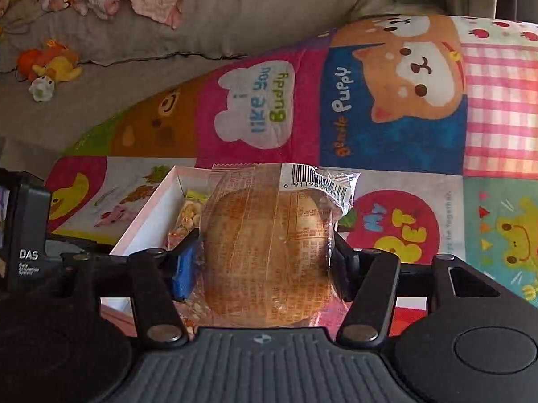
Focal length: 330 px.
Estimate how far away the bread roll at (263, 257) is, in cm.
11.9
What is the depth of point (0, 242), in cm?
18.1
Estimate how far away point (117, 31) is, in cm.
124.6
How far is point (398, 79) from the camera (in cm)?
40.3
